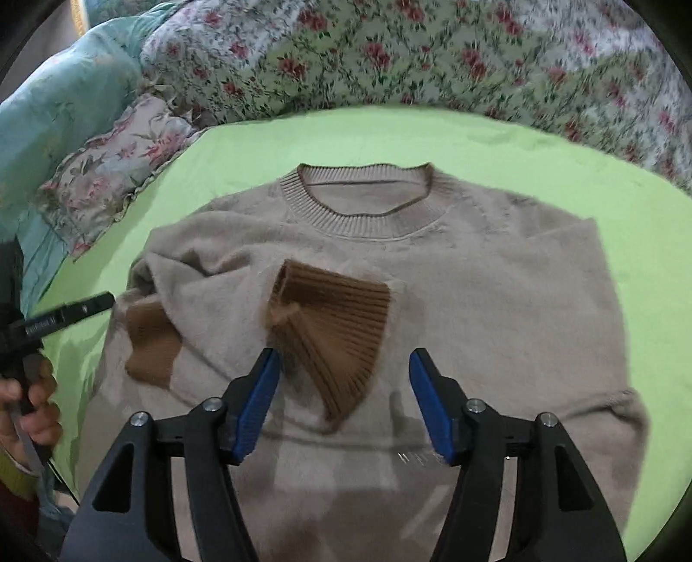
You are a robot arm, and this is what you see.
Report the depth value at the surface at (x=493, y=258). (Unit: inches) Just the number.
7.5
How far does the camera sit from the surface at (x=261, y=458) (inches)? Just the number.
5.0
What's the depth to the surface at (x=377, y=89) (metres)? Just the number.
0.337
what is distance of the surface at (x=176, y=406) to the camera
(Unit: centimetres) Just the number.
15.8
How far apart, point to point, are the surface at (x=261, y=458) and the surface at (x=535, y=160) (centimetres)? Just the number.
41.0
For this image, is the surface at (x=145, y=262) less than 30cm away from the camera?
yes
